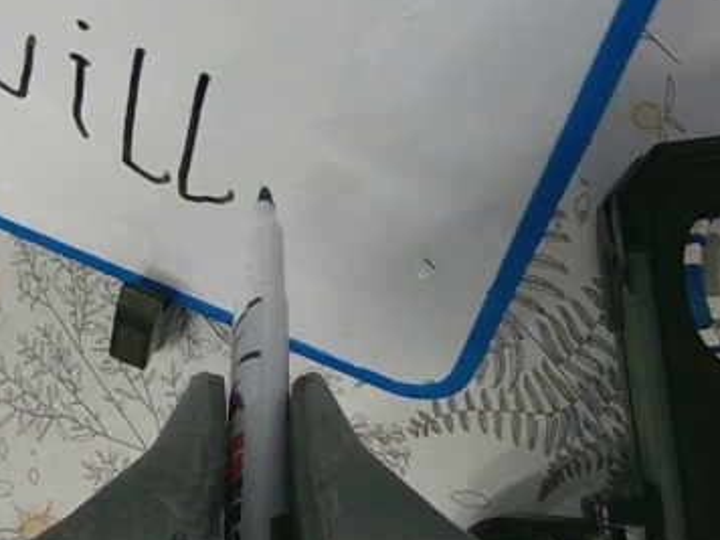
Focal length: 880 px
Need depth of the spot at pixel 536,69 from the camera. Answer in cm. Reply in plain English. Maybe 17.5 cm.
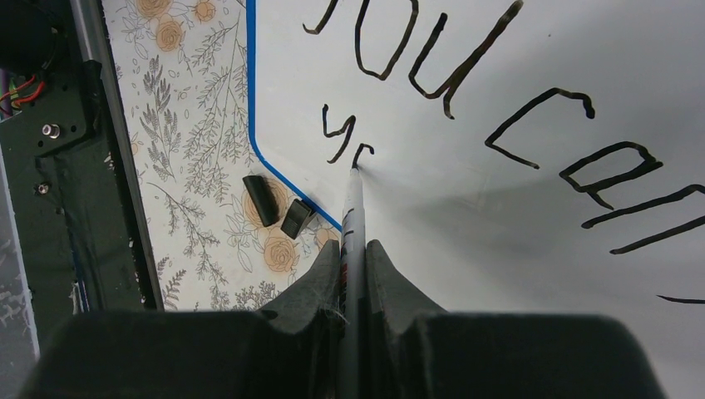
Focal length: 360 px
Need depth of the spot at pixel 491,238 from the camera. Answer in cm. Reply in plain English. Maybe 16.2 cm.
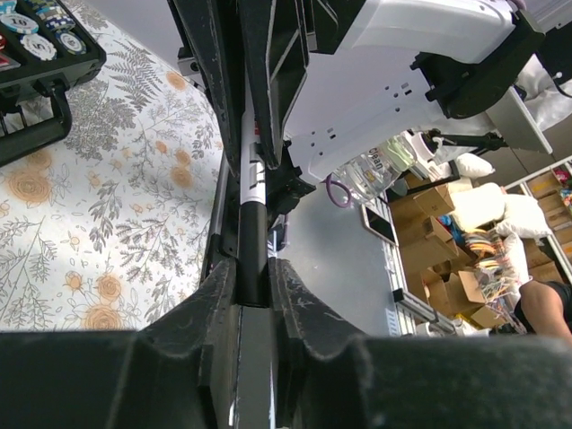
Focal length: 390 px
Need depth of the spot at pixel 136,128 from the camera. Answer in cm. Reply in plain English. Maybe 56.7 cm.
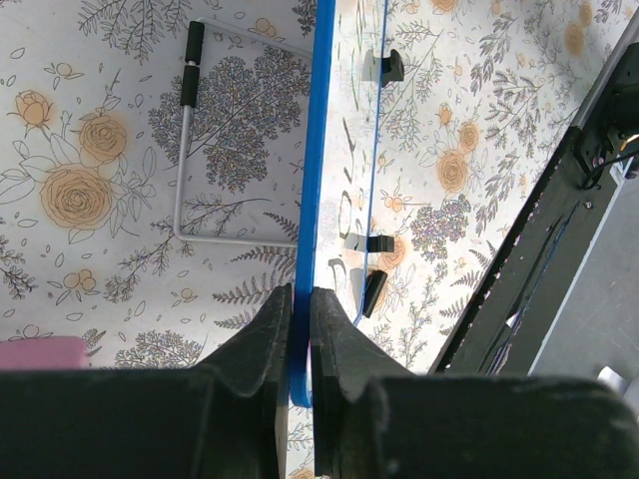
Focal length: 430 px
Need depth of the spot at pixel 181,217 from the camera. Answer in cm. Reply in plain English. Maybe 29.4 cm.
